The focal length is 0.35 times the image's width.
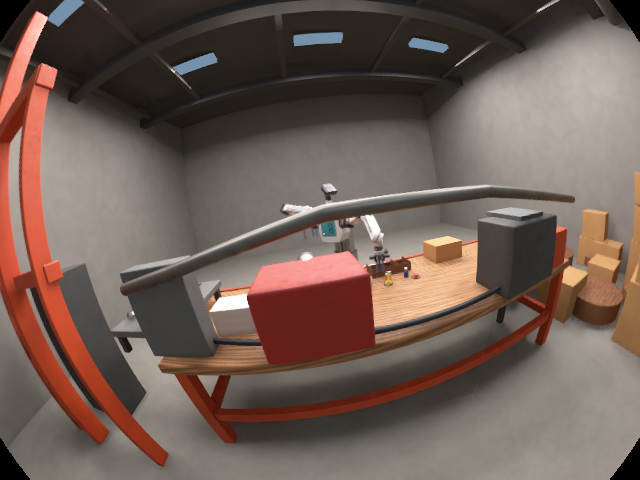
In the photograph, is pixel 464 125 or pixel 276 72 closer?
pixel 276 72

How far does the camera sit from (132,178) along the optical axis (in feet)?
12.16

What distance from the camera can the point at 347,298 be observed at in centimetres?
88.2

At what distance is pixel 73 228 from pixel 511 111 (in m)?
8.61

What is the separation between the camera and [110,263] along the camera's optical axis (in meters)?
2.86

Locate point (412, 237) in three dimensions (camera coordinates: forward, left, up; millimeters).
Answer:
(6072, -2626, 71)

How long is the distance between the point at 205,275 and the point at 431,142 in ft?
27.60

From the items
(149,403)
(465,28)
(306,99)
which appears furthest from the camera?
(306,99)

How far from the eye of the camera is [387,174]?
22.831ft

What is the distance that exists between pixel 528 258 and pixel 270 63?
18.086 feet

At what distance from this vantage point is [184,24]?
5.265 feet

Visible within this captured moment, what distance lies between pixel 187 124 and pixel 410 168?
7617mm

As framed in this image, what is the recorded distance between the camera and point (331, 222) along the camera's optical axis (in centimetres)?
230.4

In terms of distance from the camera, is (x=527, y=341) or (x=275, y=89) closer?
(x=527, y=341)

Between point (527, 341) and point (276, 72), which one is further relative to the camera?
point (276, 72)

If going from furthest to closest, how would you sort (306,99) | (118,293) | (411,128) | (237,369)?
1. (411,128)
2. (306,99)
3. (118,293)
4. (237,369)

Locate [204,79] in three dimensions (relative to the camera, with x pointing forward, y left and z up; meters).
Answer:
(3.770, 2.624, 3.647)

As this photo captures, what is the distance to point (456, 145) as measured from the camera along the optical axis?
5.55 m

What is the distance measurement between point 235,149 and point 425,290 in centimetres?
682.9

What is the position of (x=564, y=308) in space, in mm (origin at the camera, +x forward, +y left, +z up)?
(1304, -2597, -727)

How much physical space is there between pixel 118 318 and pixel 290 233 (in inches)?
168.87

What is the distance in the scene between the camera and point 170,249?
511.6cm

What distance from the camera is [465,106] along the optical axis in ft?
15.02
